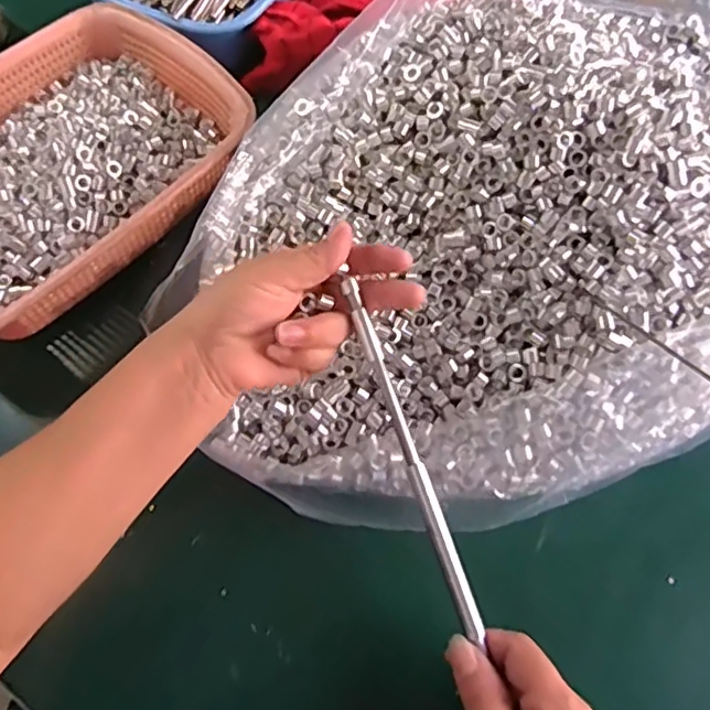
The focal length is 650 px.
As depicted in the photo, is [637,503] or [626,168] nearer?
[626,168]

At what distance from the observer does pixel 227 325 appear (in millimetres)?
369

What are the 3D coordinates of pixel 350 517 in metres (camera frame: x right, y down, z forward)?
(-0.003, 0.095, 0.407)

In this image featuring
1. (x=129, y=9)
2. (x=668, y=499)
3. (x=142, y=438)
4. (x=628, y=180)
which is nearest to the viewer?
(x=142, y=438)

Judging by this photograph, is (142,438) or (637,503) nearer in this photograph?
(142,438)

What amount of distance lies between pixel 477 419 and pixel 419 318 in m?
0.088

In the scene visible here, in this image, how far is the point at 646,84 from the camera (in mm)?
433

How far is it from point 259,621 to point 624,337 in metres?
0.289

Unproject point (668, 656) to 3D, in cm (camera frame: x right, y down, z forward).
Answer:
(19.2, 18.2, 43.0)

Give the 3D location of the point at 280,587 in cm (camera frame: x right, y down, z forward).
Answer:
(-4.8, 14.5, 43.6)

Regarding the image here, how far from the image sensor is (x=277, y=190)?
0.466 m

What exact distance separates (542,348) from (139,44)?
43.3 cm

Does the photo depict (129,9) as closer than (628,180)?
No

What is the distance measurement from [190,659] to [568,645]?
0.242 metres

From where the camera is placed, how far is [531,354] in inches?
17.27

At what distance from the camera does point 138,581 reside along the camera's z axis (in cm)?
44.4

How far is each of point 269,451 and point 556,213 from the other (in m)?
0.252

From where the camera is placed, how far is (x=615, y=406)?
0.416 meters

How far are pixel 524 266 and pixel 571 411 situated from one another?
10.1cm

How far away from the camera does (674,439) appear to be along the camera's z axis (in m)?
0.446

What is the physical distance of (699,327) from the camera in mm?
414

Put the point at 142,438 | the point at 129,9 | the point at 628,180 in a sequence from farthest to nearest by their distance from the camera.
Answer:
the point at 129,9 → the point at 628,180 → the point at 142,438

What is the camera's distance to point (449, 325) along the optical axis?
1.526 ft
